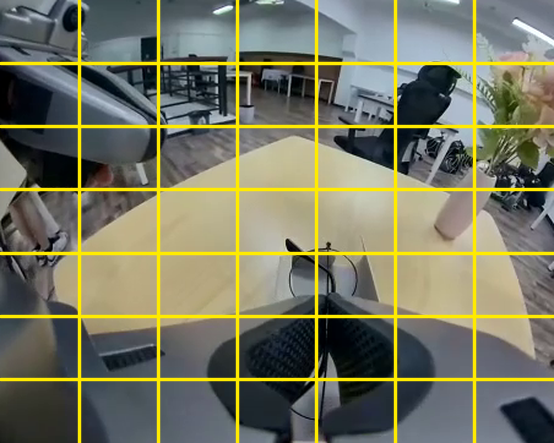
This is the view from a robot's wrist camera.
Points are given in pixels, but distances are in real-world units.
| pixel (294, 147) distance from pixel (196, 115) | 2.337 meters |
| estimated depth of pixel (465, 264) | 0.196 meters |
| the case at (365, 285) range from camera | 0.176 meters |
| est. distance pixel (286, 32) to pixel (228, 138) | 4.449 meters |
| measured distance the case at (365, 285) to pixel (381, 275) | 0.042 meters |
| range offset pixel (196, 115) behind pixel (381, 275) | 1.992 meters |
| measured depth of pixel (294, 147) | 0.474 meters |
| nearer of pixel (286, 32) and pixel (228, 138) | Pixel (228, 138) |
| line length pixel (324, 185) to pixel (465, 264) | 0.287 meters |
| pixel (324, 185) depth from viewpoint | 0.344 meters |
